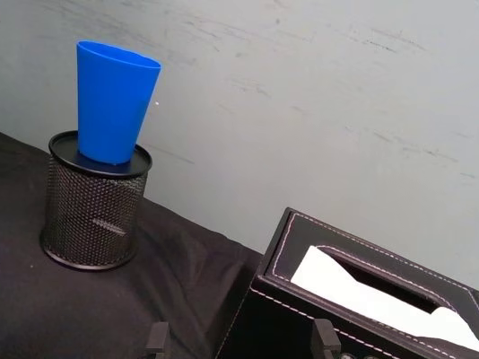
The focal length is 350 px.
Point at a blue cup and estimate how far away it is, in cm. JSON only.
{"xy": [117, 78], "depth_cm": 24.9}
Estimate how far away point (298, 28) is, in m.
0.59
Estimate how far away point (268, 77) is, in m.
0.63
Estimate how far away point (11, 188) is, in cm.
38.2
